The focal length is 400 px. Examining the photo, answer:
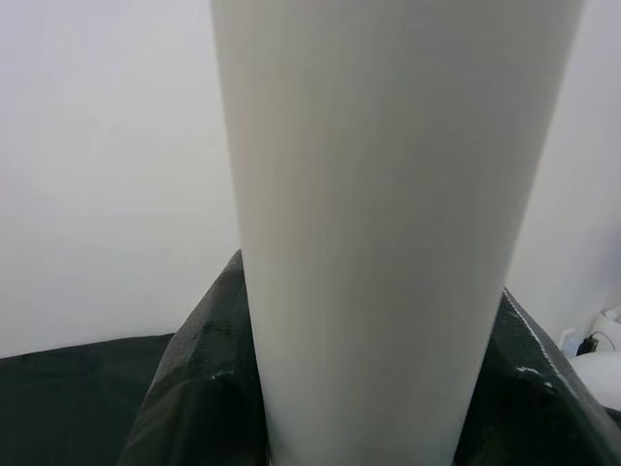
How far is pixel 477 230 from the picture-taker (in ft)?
0.185

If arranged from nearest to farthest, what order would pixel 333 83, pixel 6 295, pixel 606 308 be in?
1. pixel 333 83
2. pixel 6 295
3. pixel 606 308

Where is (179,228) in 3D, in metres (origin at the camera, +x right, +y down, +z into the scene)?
(-0.160, -0.002, 0.472)

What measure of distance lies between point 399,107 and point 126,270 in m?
0.469

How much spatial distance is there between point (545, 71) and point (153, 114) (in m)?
0.436

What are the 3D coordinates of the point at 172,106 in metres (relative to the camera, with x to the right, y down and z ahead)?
(-0.152, -0.135, 0.427)

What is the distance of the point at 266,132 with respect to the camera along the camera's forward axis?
2.14 inches

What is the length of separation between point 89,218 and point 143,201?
0.187 feet

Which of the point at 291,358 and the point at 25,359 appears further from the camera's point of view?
the point at 25,359

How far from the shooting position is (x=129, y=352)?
47.0 centimetres

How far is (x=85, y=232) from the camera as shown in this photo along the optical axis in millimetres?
425

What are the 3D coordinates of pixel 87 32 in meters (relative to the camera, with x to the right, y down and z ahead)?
(-0.213, -0.187, 0.372)

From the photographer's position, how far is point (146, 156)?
17.01 inches

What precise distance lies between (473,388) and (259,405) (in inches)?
1.33

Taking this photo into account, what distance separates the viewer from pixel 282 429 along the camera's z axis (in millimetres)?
63

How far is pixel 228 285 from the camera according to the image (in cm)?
7.1

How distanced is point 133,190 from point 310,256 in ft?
1.404

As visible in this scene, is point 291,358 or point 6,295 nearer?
point 291,358

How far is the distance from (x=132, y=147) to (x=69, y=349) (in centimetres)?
24.3

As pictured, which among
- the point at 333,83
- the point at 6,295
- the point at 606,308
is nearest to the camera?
the point at 333,83

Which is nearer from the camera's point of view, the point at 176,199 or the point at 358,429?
the point at 358,429

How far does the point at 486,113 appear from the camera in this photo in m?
0.049

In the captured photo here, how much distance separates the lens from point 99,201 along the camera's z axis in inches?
16.64
